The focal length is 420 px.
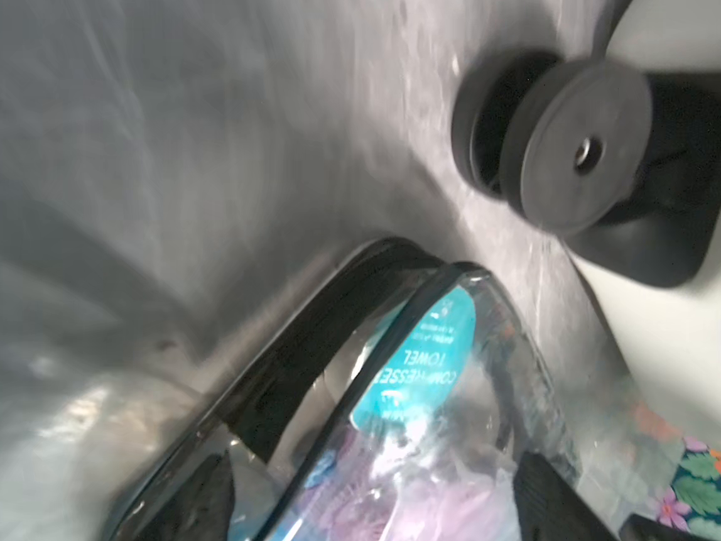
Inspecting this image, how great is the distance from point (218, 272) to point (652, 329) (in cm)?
20.8

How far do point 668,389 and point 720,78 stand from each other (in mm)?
199

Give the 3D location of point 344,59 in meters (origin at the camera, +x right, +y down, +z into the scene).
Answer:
(-0.005, -0.060, 0.124)

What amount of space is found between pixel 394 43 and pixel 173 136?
7.4 cm

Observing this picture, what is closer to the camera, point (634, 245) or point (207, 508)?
point (207, 508)

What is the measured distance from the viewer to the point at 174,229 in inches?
4.38

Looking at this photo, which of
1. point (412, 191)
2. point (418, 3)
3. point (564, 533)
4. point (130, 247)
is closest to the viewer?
point (564, 533)

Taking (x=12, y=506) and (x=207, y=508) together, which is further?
(x=12, y=506)

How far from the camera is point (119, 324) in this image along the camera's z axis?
0.363 feet

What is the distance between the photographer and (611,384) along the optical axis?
1.191 ft

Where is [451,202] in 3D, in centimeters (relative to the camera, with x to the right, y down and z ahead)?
(3.8, -2.7, 17.1)

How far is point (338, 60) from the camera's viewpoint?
12.3 centimetres

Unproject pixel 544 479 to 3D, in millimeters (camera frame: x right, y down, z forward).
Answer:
(35, 37, 82)

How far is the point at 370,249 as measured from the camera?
152 millimetres

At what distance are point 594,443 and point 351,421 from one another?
34.0 cm

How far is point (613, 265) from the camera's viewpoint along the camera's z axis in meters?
0.185

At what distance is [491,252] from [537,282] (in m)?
0.053

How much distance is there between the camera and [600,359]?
1.085 feet

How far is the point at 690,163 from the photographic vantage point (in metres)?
0.159

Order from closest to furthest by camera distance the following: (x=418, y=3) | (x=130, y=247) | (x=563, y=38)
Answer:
(x=130, y=247)
(x=418, y=3)
(x=563, y=38)

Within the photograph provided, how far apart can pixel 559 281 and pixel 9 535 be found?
0.254 metres

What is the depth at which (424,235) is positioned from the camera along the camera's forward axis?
16.7 centimetres

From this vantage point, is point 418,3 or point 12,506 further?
point 418,3
